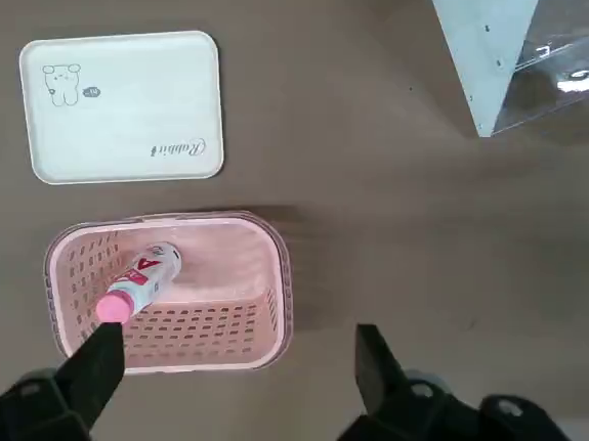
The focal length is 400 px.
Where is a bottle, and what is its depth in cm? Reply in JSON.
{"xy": [155, 267], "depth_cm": 54.5}
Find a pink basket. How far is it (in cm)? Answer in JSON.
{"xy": [223, 315], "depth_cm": 61.6}
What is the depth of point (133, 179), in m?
0.63
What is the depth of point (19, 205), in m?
0.65
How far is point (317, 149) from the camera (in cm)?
61.6
